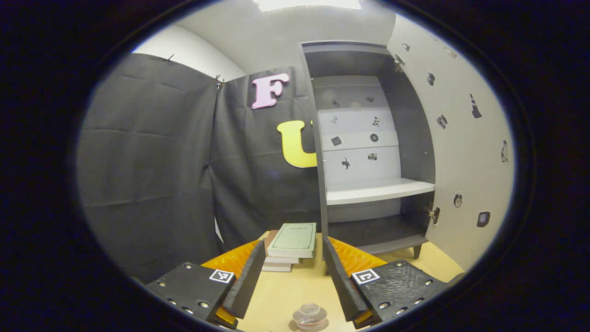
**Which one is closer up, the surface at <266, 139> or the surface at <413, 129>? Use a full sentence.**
The nearer to the camera, of the surface at <266, 139> and the surface at <413, 129>, is the surface at <413, 129>.

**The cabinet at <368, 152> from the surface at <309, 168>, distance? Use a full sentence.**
The distance of the cabinet at <368, 152> from the surface at <309, 168> is about 357 mm.

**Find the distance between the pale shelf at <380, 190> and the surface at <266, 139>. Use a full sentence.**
The real-world distance between the pale shelf at <380, 190> and the surface at <266, 139> is approximately 751 mm.

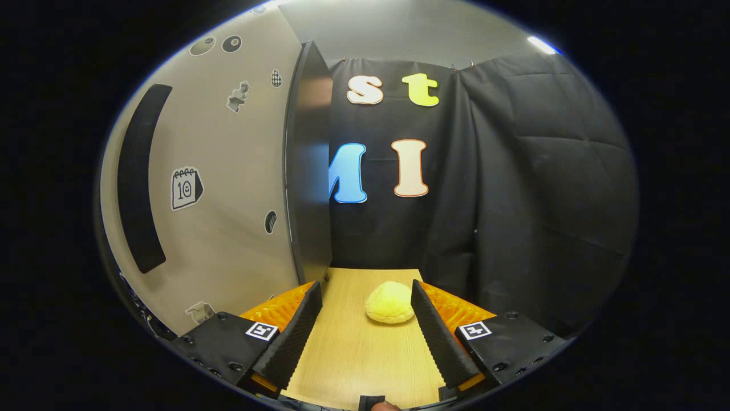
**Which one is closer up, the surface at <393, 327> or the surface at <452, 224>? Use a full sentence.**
The nearer to the camera, of the surface at <393, 327> and the surface at <452, 224>, is the surface at <393, 327>.

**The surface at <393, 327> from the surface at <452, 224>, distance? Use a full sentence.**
The distance of the surface at <393, 327> from the surface at <452, 224> is about 582 mm.

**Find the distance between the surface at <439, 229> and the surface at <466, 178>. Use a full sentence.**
The real-world distance between the surface at <439, 229> and the surface at <466, 178> is approximately 301 mm.

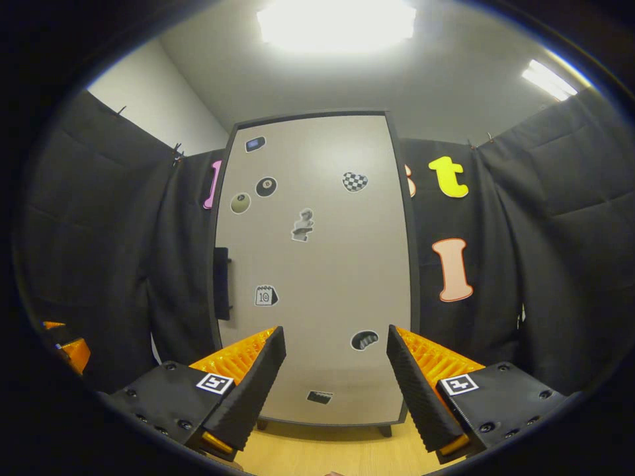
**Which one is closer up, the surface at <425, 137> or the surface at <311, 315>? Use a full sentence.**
The nearer to the camera, of the surface at <425, 137> and the surface at <311, 315>, is the surface at <311, 315>.

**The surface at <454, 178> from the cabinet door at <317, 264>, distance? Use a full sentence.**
The distance of the surface at <454, 178> from the cabinet door at <317, 264> is about 892 mm.

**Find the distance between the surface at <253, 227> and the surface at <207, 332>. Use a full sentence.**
The real-world distance between the surface at <253, 227> and the surface at <207, 332> is approximately 768 mm.

